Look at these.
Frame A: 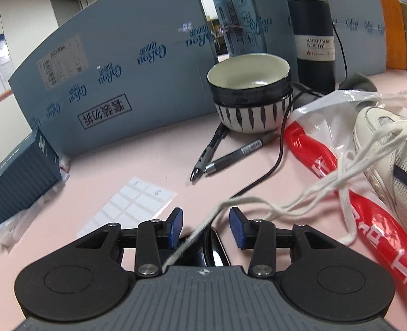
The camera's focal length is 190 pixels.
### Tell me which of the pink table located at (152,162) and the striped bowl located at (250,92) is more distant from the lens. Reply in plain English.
Checking the pink table located at (152,162) against the striped bowl located at (250,92), the farther from the camera turns out to be the pink table.

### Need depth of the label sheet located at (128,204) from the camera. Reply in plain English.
Along the camera's viewing axis, the label sheet located at (128,204) is 0.219 meters out.

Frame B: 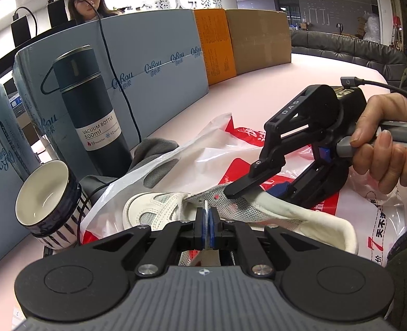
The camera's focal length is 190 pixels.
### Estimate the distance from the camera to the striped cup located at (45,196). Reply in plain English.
From the lens, the striped cup located at (45,196) is about 0.232 meters away.

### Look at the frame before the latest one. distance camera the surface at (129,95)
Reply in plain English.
Relative to the camera, the surface at (129,95) sits at a depth of 0.327 meters.

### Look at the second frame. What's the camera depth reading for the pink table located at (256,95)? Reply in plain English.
The z-distance from the camera to the pink table located at (256,95) is 0.522 meters.

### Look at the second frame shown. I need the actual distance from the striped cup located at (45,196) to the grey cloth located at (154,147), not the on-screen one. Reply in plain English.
From the striped cup located at (45,196) to the grey cloth located at (154,147) it is 0.203 meters.

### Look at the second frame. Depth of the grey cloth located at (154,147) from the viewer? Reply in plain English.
The camera is separated from the grey cloth located at (154,147) by 0.287 meters.

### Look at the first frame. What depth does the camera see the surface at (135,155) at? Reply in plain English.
The camera depth at the surface at (135,155) is 0.310 meters.

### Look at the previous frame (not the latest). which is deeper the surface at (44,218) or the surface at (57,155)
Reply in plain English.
Comparing the surface at (57,155) and the surface at (44,218), the more distant object is the surface at (57,155).

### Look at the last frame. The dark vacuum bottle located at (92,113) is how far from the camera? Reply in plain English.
The dark vacuum bottle located at (92,113) sits 0.228 meters from the camera.

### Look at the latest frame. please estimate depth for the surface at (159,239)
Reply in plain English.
Seen from the camera, the surface at (159,239) lies at a depth of 0.081 meters.

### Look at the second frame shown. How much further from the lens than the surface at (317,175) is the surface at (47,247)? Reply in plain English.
The front-to-back separation from the surface at (317,175) back to the surface at (47,247) is 0.030 meters.

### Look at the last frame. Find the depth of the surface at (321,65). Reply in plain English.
Seen from the camera, the surface at (321,65) lies at a depth of 0.802 meters.

